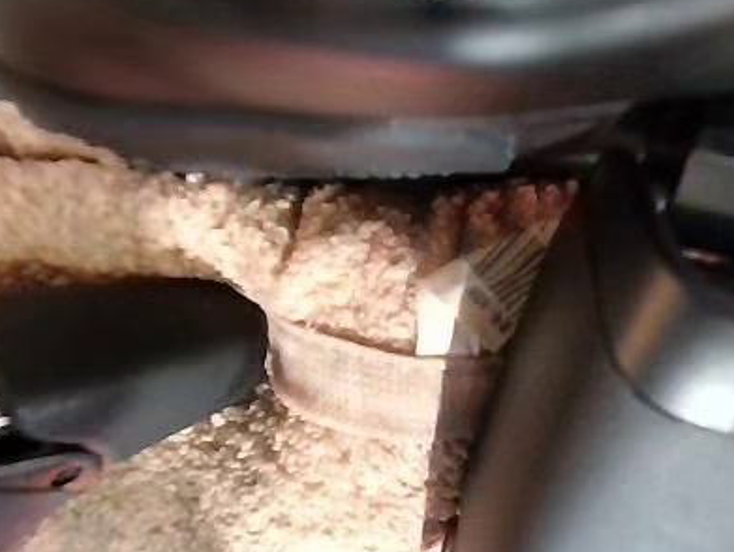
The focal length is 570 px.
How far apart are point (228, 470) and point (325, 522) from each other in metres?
0.02

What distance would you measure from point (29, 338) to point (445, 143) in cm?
5.9

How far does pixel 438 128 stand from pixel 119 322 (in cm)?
5.2

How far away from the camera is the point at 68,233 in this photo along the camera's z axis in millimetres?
93

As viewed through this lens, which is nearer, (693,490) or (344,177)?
(693,490)

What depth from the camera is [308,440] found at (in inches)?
3.74

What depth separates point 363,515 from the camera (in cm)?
9.6

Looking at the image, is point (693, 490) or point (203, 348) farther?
point (203, 348)

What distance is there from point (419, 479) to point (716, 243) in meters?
0.06

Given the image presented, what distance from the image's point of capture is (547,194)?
7.7 cm

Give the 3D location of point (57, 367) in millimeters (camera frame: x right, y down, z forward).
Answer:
(-40, 12, 80)

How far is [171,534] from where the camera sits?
0.11 metres

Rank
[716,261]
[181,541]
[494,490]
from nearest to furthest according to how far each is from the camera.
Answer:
[716,261], [494,490], [181,541]

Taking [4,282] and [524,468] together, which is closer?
[524,468]

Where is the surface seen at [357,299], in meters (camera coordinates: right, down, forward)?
(-0.001, 0.004, 0.082)

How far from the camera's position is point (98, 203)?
91 mm

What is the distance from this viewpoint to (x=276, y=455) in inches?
3.87

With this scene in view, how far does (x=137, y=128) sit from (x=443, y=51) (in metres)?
0.04

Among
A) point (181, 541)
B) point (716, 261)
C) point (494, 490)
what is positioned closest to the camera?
point (716, 261)

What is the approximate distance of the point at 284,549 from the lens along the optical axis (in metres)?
0.10

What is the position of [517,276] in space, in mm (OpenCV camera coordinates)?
(21, 0, 79)

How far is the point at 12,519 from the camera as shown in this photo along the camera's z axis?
0.08 meters
